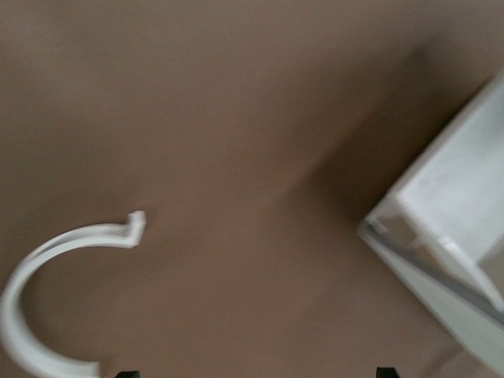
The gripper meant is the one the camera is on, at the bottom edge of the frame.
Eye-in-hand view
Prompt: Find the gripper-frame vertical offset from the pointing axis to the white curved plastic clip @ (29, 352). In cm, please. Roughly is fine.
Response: down: 7

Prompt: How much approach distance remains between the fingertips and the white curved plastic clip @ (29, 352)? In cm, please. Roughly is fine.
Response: 20

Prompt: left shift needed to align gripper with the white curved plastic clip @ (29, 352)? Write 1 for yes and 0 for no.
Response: 1

